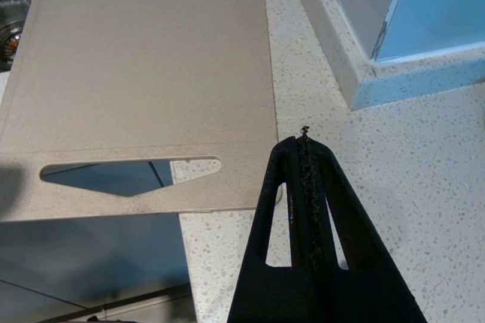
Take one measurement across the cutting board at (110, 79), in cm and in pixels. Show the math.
Real size: about 25.0 cm
Endpoints: (6, 85), (270, 71)
Apparent size = sqrt((270 - 6)^2 + (85 - 71)^2) = 264 px
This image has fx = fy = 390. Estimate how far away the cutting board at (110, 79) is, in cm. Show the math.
Distance = focal length * real size / apparent size = 390 * 25.0 / 264 = 36.9 cm
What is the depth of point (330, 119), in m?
0.356
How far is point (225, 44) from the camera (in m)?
0.388
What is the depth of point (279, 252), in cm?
27.4
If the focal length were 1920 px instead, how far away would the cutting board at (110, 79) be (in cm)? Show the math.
Distance = focal length * real size / apparent size = 1920 * 25.0 / 264 = 181.8 cm
